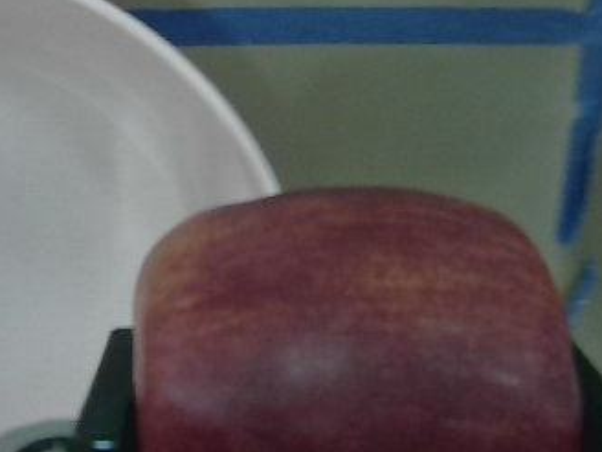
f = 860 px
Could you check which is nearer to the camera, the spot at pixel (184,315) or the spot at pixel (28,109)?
spot at pixel (184,315)
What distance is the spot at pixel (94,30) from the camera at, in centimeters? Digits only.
19
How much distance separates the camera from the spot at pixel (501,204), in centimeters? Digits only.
25
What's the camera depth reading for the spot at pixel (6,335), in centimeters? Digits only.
24
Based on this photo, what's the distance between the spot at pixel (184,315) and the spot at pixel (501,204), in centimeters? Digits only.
14
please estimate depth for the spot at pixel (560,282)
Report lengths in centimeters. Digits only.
26
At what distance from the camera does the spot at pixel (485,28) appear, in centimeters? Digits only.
23
